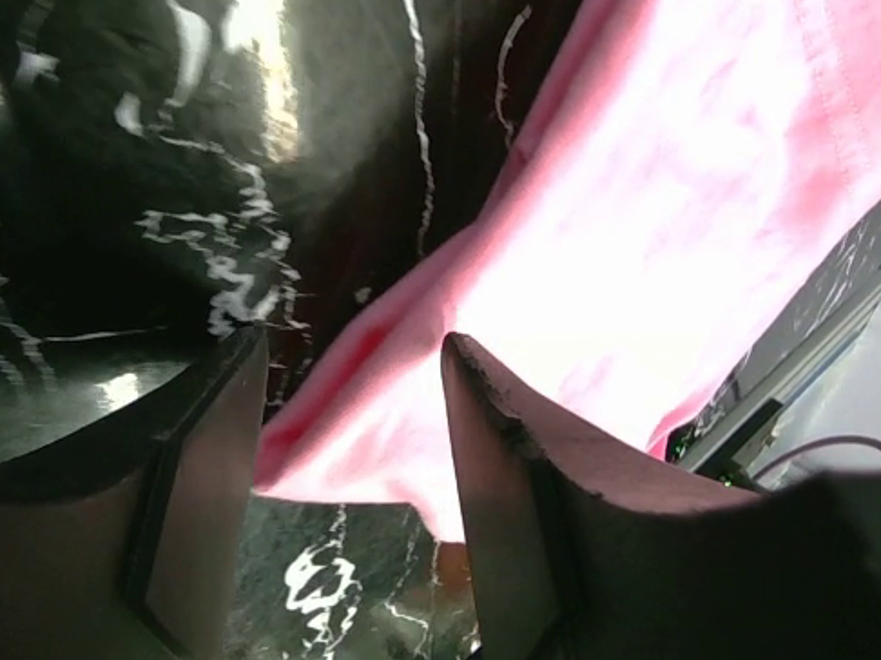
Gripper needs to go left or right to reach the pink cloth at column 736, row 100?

Right.

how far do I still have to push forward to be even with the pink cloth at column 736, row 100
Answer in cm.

About 6.8 centimeters.

